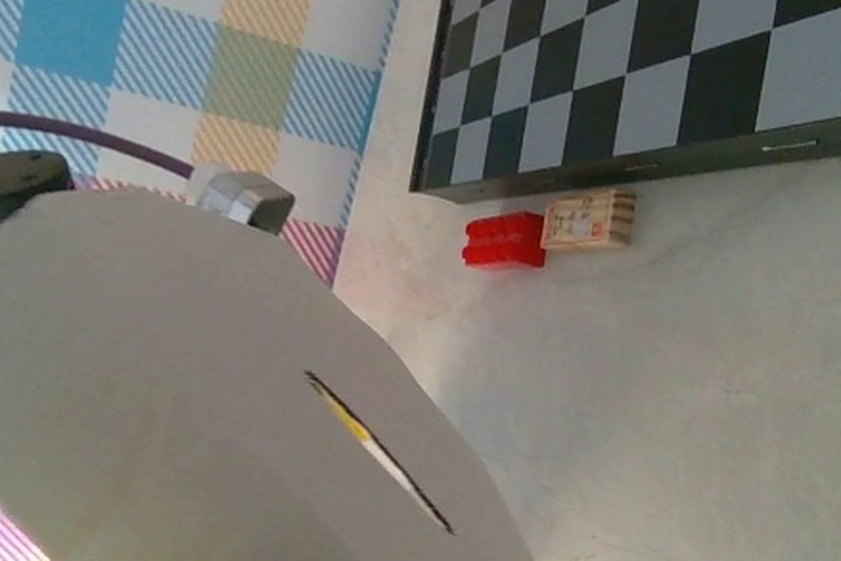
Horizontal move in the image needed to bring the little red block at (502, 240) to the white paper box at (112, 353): left.
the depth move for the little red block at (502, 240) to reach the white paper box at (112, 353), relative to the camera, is closer
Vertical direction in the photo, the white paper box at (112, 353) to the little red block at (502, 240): up.
